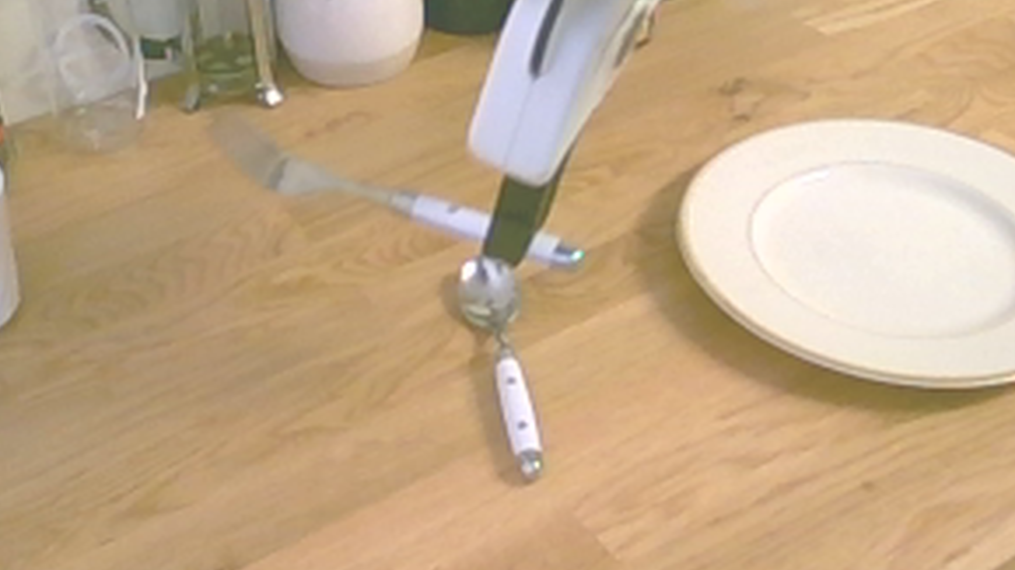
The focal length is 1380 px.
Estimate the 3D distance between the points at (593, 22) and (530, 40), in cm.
2.4
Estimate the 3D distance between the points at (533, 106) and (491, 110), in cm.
1.7
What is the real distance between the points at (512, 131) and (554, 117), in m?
0.018
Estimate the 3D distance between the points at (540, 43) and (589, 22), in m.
0.020
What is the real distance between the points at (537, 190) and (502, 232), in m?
0.037
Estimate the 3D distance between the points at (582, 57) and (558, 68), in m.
0.010
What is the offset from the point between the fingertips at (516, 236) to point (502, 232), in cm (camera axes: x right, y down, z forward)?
-0.7, -0.2, -1.0
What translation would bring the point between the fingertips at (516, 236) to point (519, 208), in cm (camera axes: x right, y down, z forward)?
0.1, -1.3, -2.6
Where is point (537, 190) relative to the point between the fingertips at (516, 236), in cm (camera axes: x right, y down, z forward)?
0.8, -2.1, -3.7
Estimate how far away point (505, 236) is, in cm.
66.5
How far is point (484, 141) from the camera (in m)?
0.533
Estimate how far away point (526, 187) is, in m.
0.639
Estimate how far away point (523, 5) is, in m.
0.509
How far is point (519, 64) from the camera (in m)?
0.515
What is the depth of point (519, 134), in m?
0.526
